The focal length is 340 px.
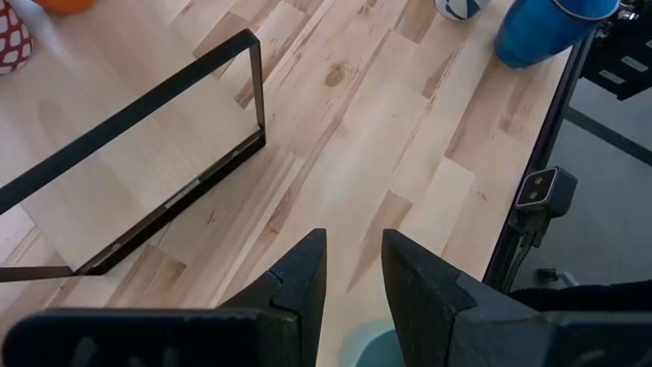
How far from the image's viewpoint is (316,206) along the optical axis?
0.35m

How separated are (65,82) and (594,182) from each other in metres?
1.79

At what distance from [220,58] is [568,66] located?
46.8 centimetres

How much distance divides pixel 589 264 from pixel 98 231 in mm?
1637

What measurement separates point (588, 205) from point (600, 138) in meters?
0.34

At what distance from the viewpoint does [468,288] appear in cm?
6.6

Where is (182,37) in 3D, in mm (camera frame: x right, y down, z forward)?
(-167, -169, 387)

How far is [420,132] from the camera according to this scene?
1.281ft

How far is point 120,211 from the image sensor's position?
0.29 m

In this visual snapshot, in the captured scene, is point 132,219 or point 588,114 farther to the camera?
point 588,114

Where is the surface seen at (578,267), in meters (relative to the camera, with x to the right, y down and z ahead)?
(0.998, 0.333, 1.298)

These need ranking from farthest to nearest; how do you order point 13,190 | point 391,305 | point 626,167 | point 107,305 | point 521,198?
point 626,167 > point 521,198 > point 107,305 > point 13,190 > point 391,305

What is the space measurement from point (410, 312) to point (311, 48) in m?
0.38

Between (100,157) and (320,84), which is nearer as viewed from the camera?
(100,157)

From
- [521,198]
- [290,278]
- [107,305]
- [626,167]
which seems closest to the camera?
[290,278]

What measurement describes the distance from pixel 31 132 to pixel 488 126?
0.47 m

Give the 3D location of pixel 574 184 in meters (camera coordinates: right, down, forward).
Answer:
(0.252, 0.001, 0.334)

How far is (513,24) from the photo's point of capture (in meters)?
0.39

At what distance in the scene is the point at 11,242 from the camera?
1.019 ft

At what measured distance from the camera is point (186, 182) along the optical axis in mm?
299

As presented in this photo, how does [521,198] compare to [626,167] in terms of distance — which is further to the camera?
[626,167]

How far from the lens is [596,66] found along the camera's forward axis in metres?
0.64

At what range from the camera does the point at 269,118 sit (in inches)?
14.72
